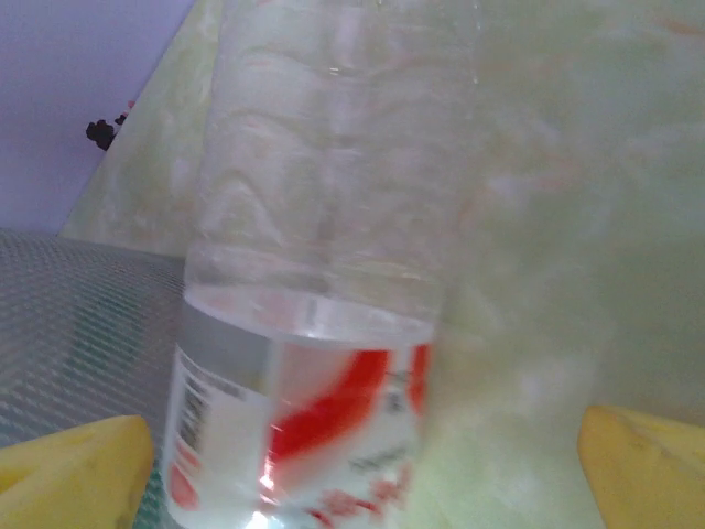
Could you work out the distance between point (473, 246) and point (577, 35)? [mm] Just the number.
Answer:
60
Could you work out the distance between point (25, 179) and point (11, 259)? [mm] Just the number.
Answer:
272
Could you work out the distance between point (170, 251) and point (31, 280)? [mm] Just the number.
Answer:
99
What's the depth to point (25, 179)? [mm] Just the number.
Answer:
351
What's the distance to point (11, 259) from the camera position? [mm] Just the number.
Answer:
141
